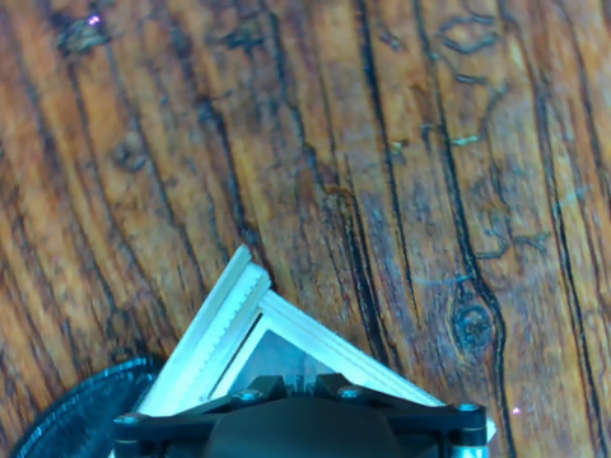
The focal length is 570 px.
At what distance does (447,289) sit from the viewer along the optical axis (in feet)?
0.930

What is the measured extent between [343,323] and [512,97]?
135mm

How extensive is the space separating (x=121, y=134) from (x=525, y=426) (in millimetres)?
247

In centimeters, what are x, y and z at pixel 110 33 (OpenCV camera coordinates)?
(-9.2, -9.2, 27.4)

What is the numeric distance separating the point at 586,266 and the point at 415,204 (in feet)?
0.288

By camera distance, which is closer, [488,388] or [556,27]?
[556,27]

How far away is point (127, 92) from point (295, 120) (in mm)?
82

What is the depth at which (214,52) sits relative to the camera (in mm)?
274

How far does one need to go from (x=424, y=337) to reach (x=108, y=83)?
0.198 meters

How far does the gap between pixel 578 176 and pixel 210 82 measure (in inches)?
7.10

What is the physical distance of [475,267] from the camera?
28.1 centimetres

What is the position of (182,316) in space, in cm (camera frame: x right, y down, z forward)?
(-6.2, 4.4, 29.0)

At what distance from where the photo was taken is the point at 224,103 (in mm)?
276

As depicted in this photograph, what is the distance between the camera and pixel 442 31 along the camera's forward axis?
0.881 feet

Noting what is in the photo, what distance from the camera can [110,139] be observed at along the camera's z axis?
28.0 centimetres

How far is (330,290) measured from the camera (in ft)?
0.938

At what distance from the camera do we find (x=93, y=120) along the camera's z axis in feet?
0.917

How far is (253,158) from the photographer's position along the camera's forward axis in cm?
27.8

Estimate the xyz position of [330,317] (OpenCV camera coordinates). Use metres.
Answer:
(0.012, 0.044, 0.288)
